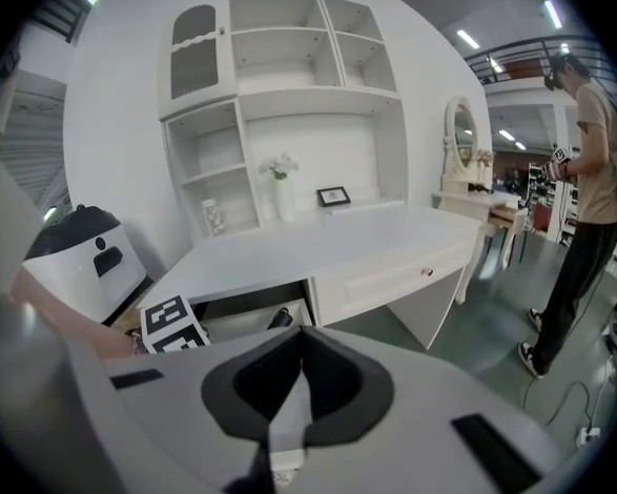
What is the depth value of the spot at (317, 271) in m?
0.277m
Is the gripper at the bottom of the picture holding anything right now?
No, the black gripper doesn't appear to be holding anything.
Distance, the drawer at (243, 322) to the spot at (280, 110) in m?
0.823m
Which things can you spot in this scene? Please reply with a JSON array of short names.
["white desk with shelves", "drawer", "vase with white flowers", "picture frame", "glass jar", "vanity table with mirror", "black and white marker cube", "person", "black and white bin-like appliance", "cables", "gripper"]
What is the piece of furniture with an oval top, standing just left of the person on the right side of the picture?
It is a white vanity table with an oval mirror.
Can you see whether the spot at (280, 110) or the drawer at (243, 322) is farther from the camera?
the spot at (280, 110)
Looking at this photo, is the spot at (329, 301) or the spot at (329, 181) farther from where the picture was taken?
the spot at (329, 181)
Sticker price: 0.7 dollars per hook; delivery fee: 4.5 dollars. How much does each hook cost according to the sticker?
Each hook costs 0.7 dollars.
